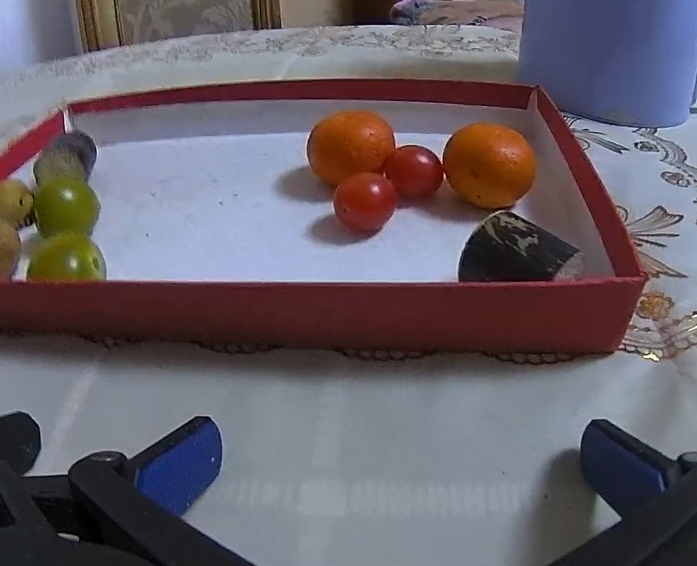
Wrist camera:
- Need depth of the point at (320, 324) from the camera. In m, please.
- 0.175 m
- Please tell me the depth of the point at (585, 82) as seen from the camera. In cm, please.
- 35.2 cm
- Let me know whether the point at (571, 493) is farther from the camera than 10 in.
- No
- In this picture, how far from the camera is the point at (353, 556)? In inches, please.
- 5.0 in
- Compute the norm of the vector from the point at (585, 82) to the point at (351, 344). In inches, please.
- 11.5 in
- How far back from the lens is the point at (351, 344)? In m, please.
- 0.181 m
